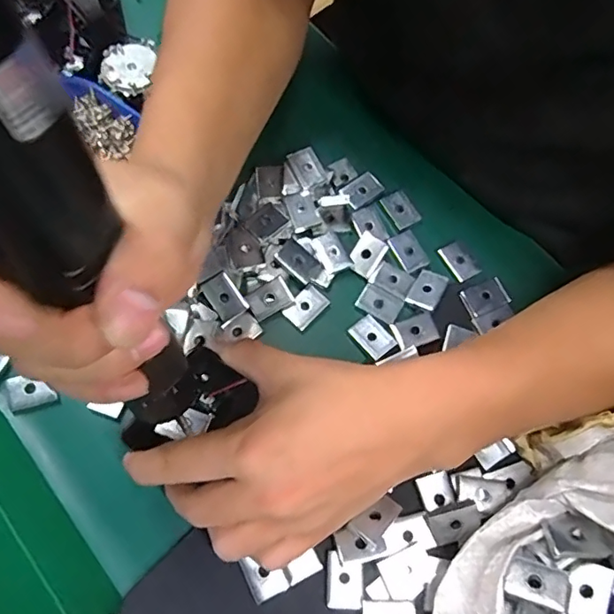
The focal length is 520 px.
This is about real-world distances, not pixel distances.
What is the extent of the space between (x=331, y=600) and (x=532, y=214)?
11.12 inches

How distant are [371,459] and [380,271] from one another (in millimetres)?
148

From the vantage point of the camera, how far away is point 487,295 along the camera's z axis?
0.350 meters

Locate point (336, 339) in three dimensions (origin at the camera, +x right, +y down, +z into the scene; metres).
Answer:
(0.019, 0.021, 0.344)

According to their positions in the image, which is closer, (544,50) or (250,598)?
(544,50)

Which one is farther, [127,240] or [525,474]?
[525,474]

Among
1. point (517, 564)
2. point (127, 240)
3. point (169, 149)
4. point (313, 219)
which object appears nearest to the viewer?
point (127, 240)

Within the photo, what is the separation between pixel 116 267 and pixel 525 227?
12.74 inches

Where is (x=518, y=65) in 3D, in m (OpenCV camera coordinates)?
(0.108, -0.124, 0.269)

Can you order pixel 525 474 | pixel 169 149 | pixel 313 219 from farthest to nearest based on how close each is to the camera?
pixel 313 219
pixel 525 474
pixel 169 149

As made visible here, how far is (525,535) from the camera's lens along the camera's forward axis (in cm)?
28.0

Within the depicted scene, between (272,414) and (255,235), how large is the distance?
0.467 ft

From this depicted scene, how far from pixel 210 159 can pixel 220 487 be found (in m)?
0.155

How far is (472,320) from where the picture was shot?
0.346m

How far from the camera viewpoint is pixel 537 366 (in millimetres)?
265

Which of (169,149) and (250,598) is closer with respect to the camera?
(169,149)

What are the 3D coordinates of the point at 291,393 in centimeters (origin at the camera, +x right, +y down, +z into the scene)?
(-0.8, 4.2, 25.6)

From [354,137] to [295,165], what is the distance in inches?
3.20

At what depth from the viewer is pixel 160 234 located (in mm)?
155

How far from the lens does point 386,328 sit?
341mm

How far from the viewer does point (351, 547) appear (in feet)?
0.957

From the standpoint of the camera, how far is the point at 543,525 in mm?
278

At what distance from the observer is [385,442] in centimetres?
24.4
